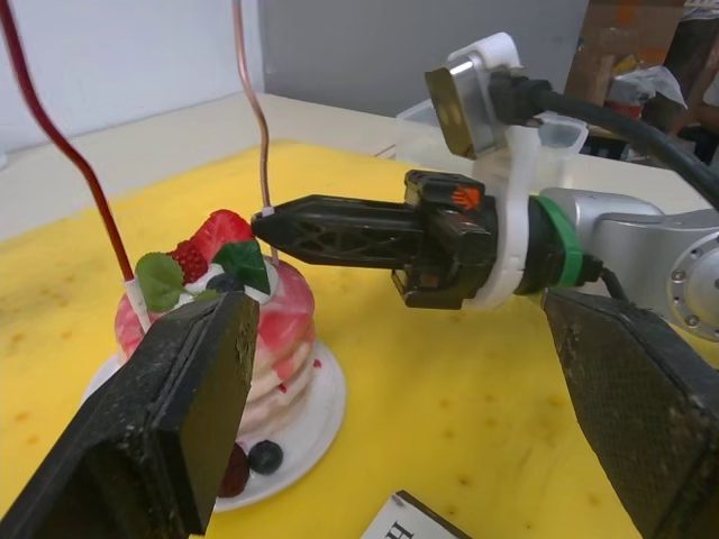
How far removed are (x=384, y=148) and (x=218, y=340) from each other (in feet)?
1.80

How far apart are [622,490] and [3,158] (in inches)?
26.01

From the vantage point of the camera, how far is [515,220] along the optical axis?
0.612ft

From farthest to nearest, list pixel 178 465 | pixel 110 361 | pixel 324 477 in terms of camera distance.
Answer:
pixel 110 361
pixel 324 477
pixel 178 465

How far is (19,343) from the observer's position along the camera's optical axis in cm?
25.2

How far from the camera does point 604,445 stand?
0.08 metres

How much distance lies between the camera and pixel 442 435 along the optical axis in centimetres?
20.8

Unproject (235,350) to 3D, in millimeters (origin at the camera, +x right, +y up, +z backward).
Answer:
(-23, -14, -82)

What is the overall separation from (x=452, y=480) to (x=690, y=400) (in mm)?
149

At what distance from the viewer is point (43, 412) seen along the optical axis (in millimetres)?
213

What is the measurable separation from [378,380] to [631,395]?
171 mm

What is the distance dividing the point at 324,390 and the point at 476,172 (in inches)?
4.80

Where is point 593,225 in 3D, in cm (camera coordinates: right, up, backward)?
(10.7, 2.4, -20.4)

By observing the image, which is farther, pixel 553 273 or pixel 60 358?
pixel 60 358

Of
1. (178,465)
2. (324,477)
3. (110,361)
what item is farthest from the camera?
(110,361)

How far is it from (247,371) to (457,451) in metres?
0.14

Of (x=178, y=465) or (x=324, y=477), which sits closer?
(x=178, y=465)

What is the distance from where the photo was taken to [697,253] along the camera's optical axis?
0.637ft

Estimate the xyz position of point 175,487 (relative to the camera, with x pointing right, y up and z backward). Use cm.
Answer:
(-2.6, -2.9, -6.2)

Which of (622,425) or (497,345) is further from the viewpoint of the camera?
(497,345)

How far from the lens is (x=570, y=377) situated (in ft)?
0.30

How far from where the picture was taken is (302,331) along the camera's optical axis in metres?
0.18

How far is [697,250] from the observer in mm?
194
